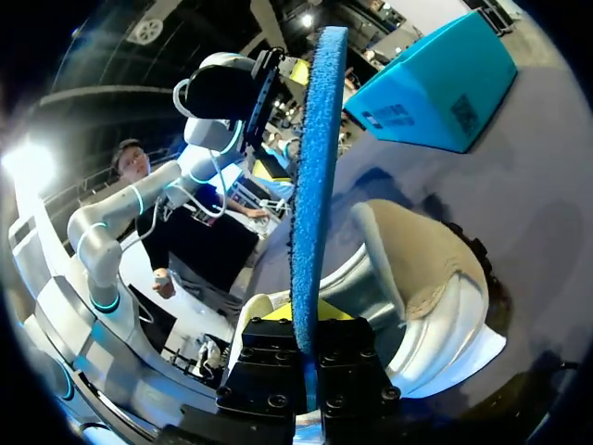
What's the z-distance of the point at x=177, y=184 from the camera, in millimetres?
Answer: About 529 mm from the camera.
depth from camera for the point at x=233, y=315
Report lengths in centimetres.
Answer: The camera is 275.3 cm from the point at x=233, y=315.
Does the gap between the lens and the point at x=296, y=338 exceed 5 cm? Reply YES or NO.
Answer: YES
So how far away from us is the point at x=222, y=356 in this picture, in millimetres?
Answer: Roughly 1639 mm from the viewpoint.
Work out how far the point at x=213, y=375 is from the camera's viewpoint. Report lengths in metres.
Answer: 1.376 m, roughly.
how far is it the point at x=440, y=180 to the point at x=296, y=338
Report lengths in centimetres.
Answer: About 24.6 cm apart.
